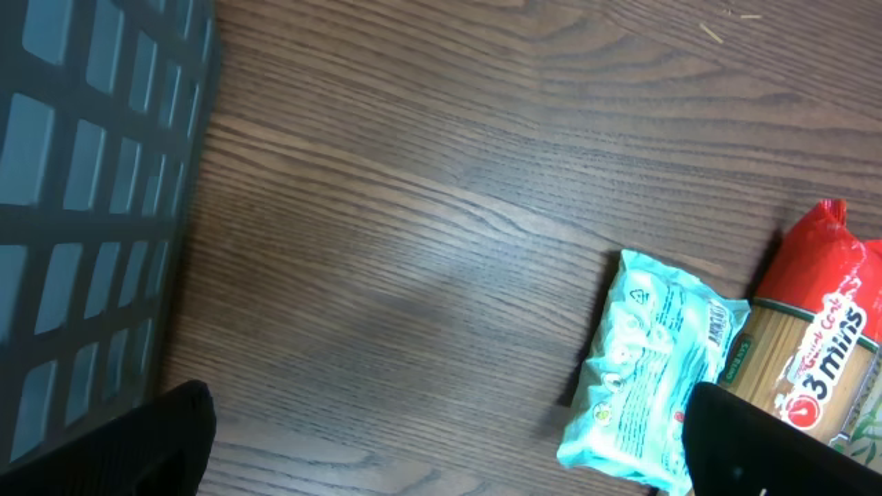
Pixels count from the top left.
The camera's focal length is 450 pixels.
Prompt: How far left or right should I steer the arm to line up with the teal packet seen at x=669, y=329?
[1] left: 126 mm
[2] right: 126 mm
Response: [2] right: 126 mm

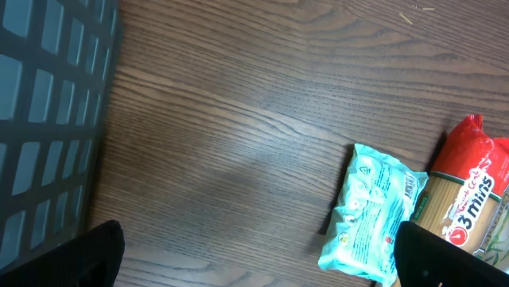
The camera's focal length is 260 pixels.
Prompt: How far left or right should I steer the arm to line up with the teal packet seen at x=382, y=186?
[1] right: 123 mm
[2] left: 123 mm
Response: [1] right: 123 mm

